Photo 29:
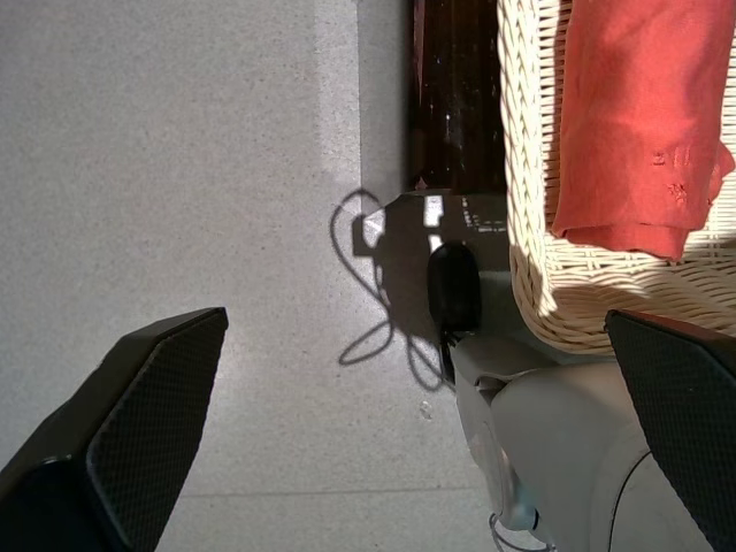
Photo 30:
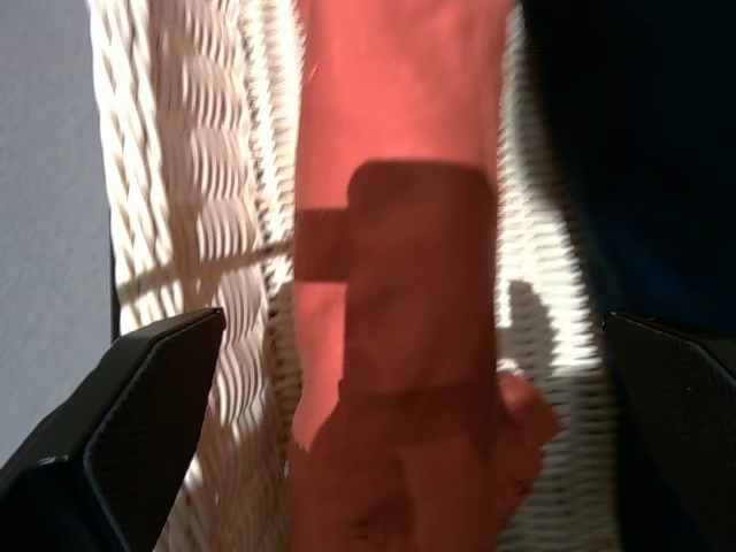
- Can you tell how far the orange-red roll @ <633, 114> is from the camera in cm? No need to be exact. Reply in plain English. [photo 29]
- 22cm from the camera.
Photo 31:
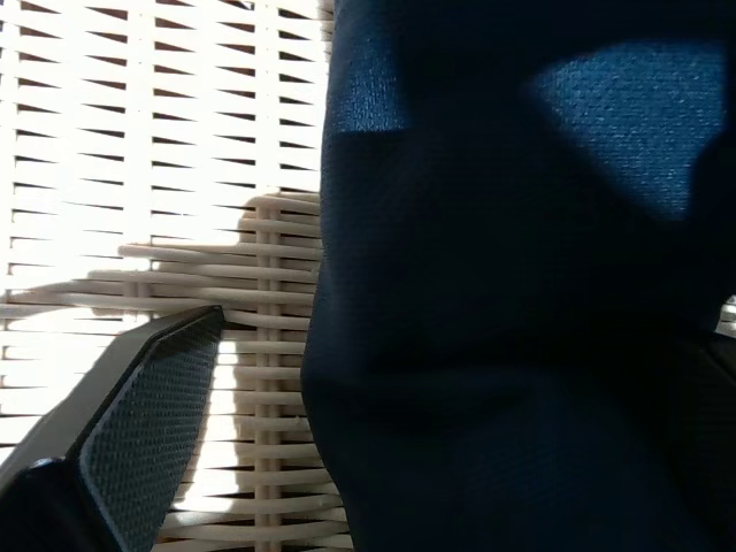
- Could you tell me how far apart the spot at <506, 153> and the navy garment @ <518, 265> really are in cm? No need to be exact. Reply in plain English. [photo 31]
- Best guess: 2cm.
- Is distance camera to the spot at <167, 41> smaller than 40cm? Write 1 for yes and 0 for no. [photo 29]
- 0
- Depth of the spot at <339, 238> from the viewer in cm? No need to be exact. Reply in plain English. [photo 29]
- About 59cm from the camera.
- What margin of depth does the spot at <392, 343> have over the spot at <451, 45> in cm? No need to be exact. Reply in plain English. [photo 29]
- 36cm, approximately.
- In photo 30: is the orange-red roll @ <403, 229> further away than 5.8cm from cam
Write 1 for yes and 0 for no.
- 1
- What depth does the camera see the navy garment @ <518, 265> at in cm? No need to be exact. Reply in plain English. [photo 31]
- Roughly 9cm.
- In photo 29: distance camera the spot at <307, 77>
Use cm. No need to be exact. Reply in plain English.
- Maybe 58cm.
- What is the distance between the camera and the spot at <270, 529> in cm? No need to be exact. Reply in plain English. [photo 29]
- Estimated at 63cm.
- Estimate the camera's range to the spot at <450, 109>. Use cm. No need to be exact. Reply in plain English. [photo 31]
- It's 8cm away.
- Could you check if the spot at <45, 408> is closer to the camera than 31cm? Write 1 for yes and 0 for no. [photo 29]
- 0
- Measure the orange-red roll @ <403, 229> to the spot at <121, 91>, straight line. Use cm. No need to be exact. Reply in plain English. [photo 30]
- Just about 8cm.
